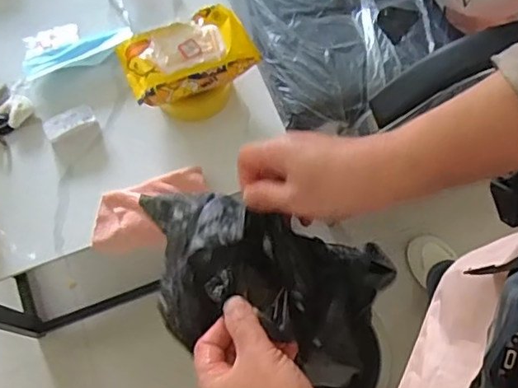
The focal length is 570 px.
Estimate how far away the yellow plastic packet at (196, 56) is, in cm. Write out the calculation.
Edge pixels: (127, 81), (247, 34)
Actual span ~ 18.7 cm
Span in the image = sqrt((247 - 127)**2 + (81 - 34)**2) = 129 px
Depth = focal length * actual span / span in the image = 570 * 18.7 / 129 = 82.6 cm
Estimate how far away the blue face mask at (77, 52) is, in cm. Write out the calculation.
Edge pixels: (23, 65), (131, 36)
Actual span ~ 17.6 cm
Span in the image = sqrt((131 - 23)**2 + (65 - 36)**2) = 112 px
Depth = focal length * actual span / span in the image = 570 * 17.6 / 112 = 89.6 cm
